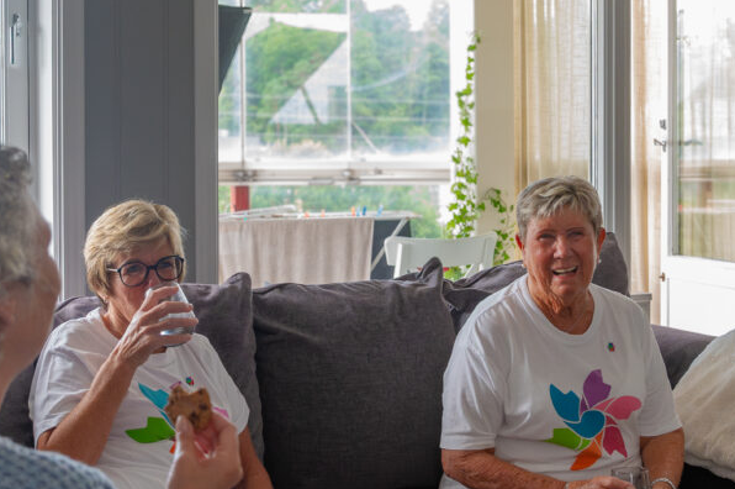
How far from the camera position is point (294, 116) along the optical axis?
3755 millimetres

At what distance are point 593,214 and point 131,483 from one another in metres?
1.16

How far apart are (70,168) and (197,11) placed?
1.76 feet

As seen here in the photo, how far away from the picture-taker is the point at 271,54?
11.7ft

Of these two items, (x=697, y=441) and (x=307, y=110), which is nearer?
(x=697, y=441)

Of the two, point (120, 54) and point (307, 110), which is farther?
point (307, 110)

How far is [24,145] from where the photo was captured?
10.4 feet

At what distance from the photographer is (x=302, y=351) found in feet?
9.17

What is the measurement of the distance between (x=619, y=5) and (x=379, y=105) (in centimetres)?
84

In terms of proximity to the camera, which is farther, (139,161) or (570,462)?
(139,161)

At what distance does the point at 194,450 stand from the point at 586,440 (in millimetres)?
1588

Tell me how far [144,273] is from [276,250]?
47.4 inches

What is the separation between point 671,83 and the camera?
464 centimetres

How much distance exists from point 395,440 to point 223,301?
51cm

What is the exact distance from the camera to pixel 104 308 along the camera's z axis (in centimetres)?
250

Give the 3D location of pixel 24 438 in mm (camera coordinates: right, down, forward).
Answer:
(-688, 389, 2450)

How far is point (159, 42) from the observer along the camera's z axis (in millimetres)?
3171

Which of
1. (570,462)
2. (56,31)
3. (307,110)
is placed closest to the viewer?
(570,462)

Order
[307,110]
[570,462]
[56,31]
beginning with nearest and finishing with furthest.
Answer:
[570,462] < [56,31] < [307,110]

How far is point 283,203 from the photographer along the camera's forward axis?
12.1 feet

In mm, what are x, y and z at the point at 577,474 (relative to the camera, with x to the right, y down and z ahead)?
(445, 486, 2586)

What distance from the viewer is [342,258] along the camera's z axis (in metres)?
3.74

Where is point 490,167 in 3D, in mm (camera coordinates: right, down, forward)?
(443, -278, 4459)
